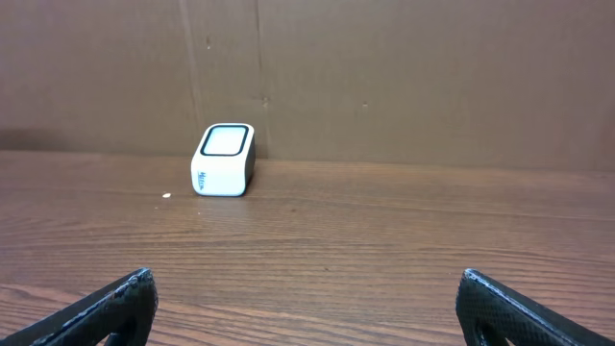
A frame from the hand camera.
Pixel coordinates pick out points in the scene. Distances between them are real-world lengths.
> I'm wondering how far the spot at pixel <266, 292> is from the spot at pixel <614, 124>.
64.8 cm
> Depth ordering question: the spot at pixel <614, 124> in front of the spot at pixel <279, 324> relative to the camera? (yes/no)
No
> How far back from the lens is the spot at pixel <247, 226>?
43.9 cm
